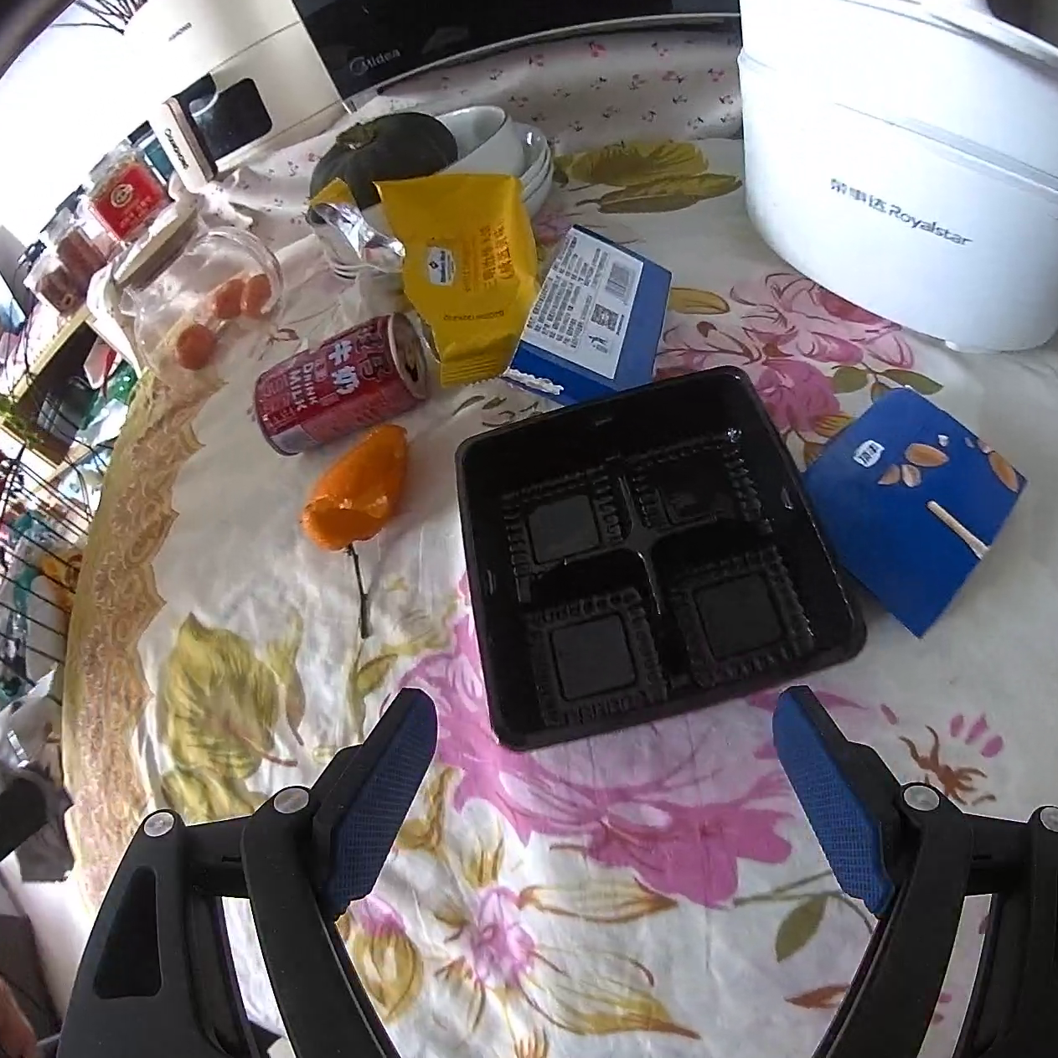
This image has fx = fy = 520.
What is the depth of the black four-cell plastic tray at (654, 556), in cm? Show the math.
Real size ≈ 11.3 cm
Edges: (472, 603), (809, 508)
Apparent size = √((809 − 472)² + (603 − 508)²) = 350 px
Distance = focal length × real size ÷ apparent size = 520 × 11.3 ÷ 350 = 16.8 cm
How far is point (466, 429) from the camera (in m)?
0.231
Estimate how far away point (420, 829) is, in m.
0.168
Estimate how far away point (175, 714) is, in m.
0.200
